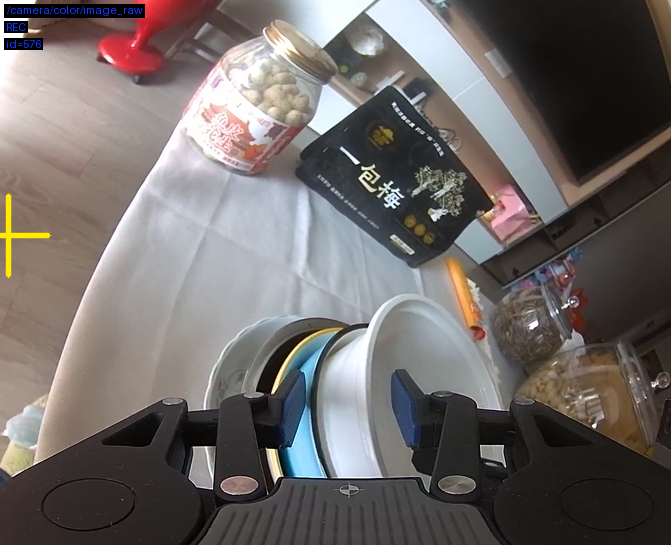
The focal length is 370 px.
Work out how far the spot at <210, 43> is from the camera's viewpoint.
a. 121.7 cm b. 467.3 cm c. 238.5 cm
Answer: a
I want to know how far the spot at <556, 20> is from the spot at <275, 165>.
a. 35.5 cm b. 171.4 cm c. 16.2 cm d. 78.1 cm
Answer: b
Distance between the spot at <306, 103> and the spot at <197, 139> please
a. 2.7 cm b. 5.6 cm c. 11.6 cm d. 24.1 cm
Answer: c
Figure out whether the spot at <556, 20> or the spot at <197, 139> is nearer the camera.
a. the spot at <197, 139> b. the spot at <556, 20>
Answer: a
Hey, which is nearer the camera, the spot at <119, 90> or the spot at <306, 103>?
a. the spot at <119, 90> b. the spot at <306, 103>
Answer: b
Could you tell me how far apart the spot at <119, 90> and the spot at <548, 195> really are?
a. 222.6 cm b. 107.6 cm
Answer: a
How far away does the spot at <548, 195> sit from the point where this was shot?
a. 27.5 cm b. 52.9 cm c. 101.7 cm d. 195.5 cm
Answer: d
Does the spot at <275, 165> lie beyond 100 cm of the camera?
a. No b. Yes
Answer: a
